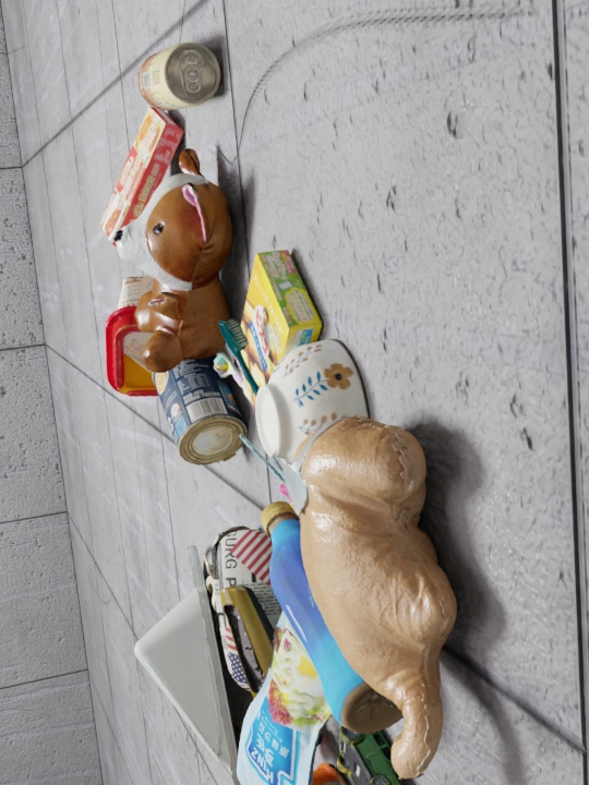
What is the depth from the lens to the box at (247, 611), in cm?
100.3
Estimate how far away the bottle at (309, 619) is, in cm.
77.9
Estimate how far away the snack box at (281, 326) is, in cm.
85.5
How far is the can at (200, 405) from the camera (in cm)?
105.3
